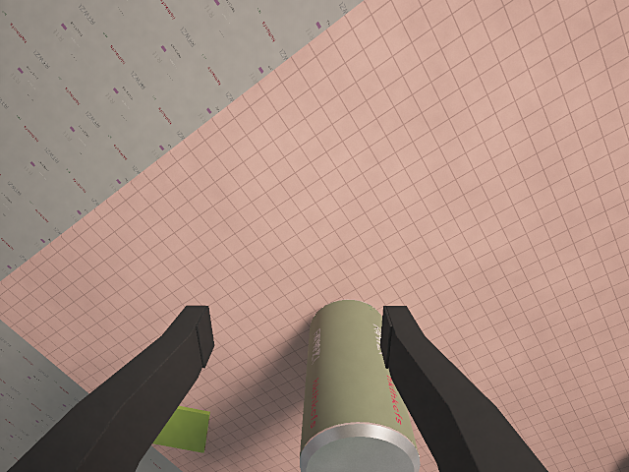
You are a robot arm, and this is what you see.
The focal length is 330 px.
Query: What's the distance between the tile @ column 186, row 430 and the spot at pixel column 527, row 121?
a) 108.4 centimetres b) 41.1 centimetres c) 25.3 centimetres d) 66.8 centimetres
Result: b) 41.1 centimetres
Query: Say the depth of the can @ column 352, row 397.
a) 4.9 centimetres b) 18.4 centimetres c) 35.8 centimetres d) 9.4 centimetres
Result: b) 18.4 centimetres
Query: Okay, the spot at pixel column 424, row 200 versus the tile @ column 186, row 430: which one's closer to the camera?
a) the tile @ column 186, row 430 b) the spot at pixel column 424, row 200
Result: b) the spot at pixel column 424, row 200
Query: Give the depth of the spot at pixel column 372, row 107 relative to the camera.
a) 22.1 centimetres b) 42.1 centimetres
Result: a) 22.1 centimetres
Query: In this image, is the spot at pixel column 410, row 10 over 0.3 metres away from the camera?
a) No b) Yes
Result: a) No
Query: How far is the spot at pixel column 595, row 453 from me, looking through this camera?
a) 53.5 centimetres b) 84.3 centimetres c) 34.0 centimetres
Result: c) 34.0 centimetres
